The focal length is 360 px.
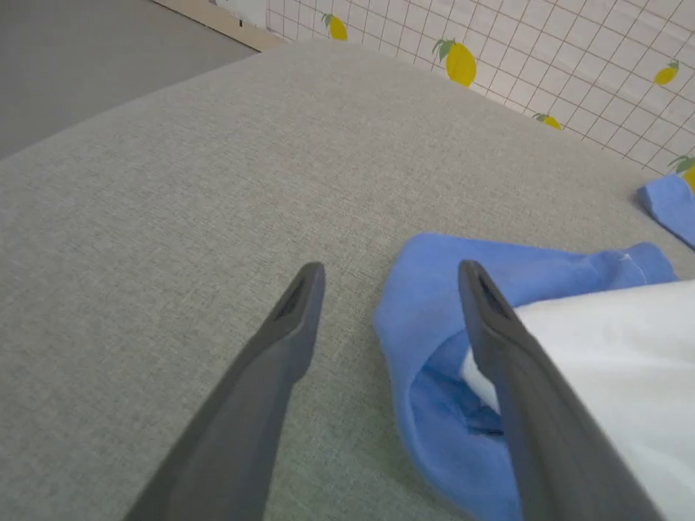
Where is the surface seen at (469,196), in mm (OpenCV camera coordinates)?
(82, -43, 230)

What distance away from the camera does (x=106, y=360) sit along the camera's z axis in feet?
0.481

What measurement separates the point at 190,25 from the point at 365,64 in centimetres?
106.6

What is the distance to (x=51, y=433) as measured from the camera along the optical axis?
0.431 feet

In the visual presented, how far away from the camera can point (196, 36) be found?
3.534ft

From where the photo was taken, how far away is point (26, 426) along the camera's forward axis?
132mm

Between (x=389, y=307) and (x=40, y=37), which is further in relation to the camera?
(x=40, y=37)

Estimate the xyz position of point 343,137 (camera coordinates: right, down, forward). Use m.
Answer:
(-0.003, -0.089, 0.255)

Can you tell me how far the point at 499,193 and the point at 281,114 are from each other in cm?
17.1

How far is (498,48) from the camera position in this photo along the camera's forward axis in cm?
73.0

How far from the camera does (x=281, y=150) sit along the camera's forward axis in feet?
0.776

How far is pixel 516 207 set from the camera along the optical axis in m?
0.230

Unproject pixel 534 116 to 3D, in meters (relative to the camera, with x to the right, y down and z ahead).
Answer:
(0.437, -0.338, 0.777)

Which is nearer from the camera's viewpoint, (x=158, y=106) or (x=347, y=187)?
(x=347, y=187)

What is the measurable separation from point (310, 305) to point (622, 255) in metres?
0.207

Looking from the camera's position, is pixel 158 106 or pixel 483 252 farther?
pixel 158 106

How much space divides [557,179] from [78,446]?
319mm

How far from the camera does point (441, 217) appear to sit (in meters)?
0.213

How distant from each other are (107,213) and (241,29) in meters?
1.096

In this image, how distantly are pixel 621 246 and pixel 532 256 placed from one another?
0.085m

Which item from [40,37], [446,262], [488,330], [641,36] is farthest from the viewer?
[40,37]

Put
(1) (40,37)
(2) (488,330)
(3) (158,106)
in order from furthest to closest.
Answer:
1. (1) (40,37)
2. (3) (158,106)
3. (2) (488,330)

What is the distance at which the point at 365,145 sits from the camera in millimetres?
253
